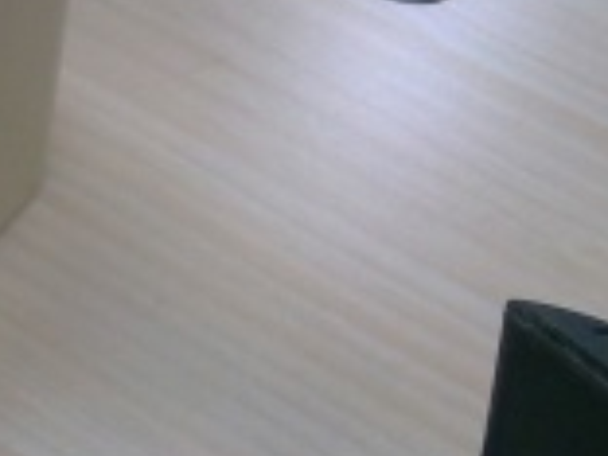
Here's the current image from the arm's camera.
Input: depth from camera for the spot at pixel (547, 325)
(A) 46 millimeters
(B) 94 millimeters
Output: B
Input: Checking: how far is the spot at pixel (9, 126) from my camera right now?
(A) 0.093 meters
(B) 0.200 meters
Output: B
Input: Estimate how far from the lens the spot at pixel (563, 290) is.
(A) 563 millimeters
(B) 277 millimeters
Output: B
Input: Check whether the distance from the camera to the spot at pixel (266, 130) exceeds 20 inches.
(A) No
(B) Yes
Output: A
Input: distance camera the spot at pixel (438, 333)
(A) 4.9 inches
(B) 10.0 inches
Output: B
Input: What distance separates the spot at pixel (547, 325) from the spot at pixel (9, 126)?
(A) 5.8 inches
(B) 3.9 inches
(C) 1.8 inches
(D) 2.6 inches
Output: A
